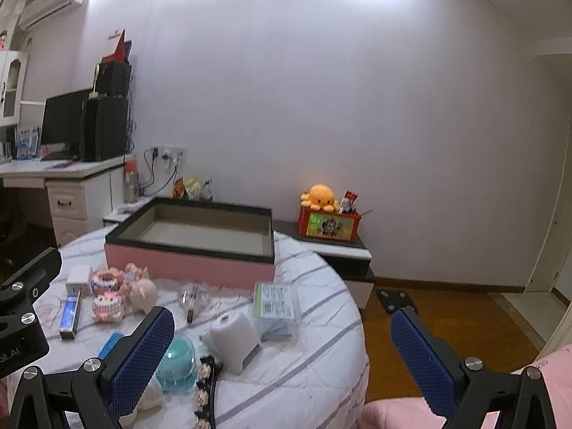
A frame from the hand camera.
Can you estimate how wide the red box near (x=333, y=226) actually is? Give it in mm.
147 mm.
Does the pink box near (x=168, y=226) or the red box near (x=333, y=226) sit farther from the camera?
The red box.
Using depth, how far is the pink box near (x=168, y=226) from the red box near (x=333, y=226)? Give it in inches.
40.1 in.
